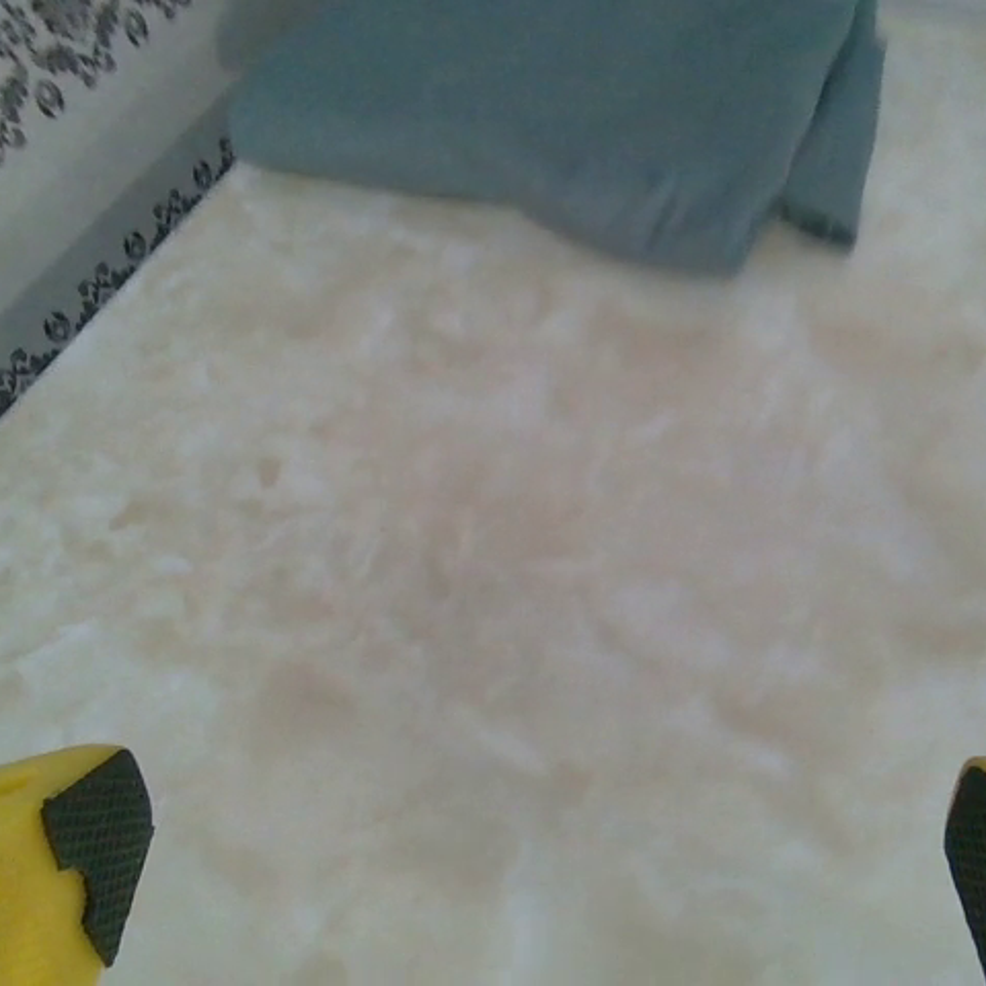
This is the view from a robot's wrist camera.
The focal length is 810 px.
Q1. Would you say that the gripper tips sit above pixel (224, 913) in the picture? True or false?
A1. True.

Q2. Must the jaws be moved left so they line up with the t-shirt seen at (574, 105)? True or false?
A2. false

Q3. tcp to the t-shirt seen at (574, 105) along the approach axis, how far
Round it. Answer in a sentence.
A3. The forward distance from the fingertips along the tool axis to the t-shirt seen at (574, 105) is 12 inches.

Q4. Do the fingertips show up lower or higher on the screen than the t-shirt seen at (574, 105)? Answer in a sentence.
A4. In the image, the fingertips appear lower than the t-shirt seen at (574, 105).

